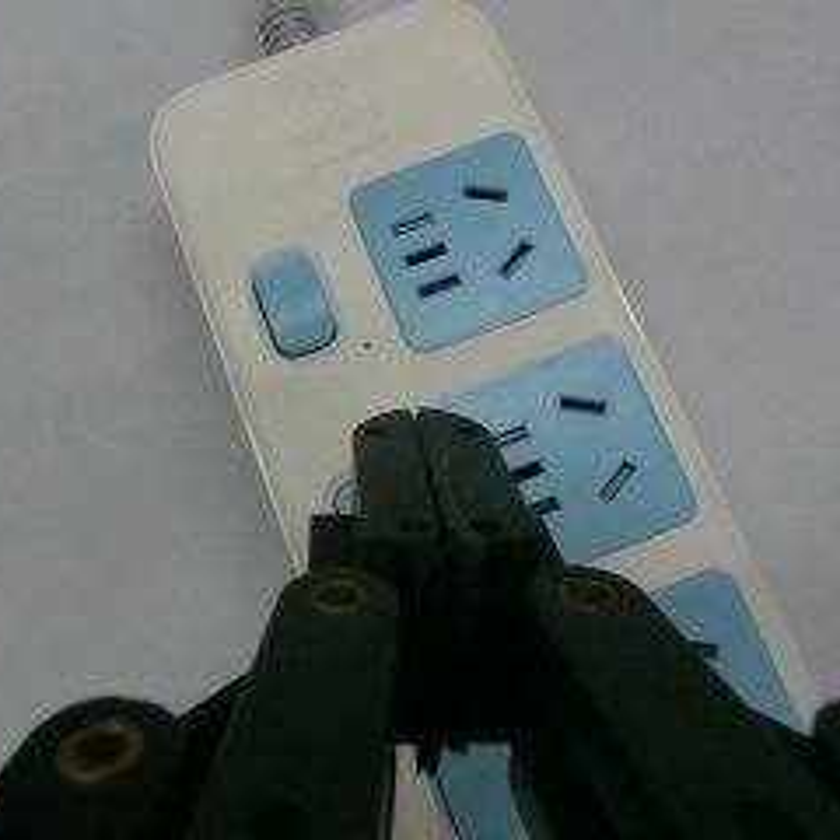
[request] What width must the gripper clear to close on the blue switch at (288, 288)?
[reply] Maybe 0.011 metres.
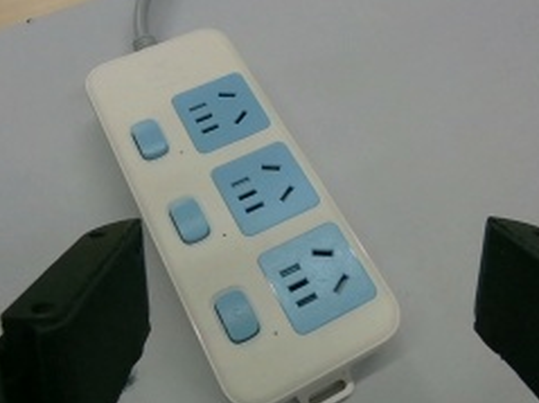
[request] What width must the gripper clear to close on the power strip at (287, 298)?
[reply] Maybe 0.069 metres.
